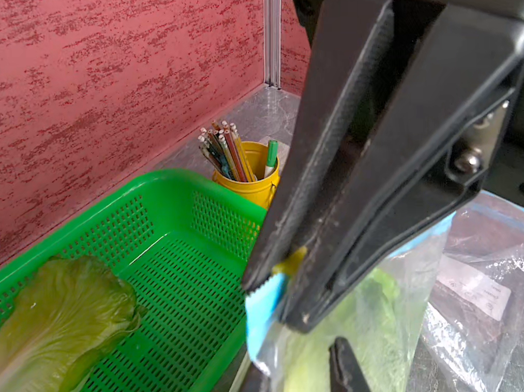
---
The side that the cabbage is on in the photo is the left.
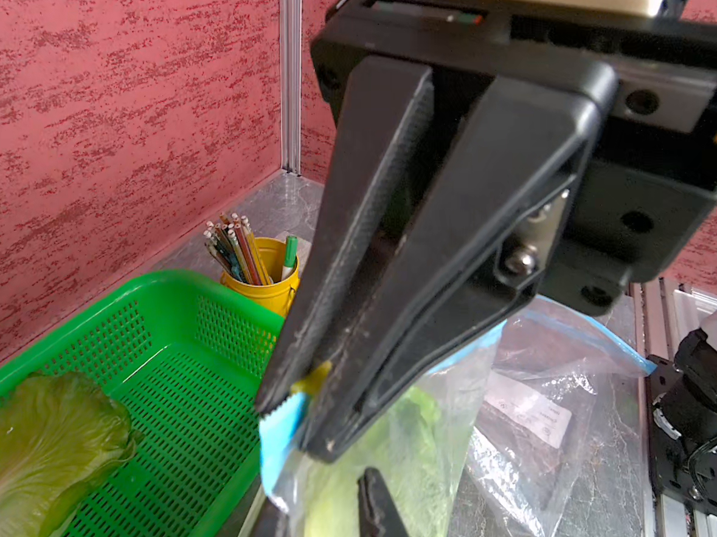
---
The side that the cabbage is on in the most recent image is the left.
